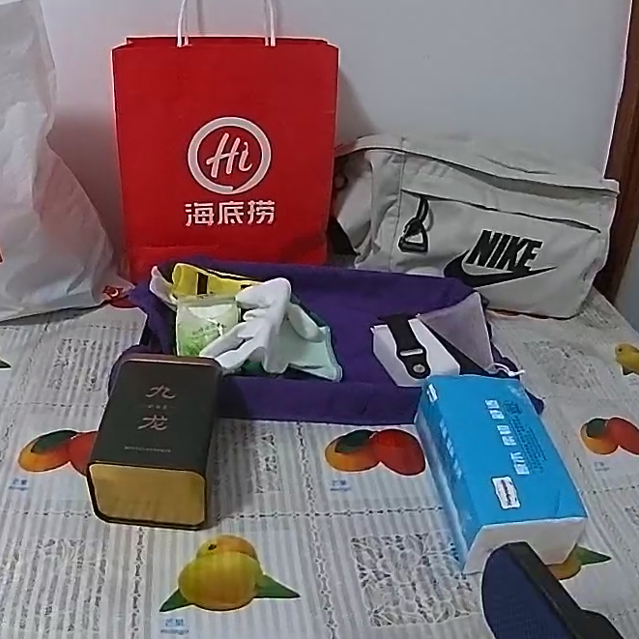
In reality, the tea tin is 7.7 cm wide.
The tea tin lies at roughly 38.8 cm from the camera.
Physically, the tea tin is about 12.9 cm in length.
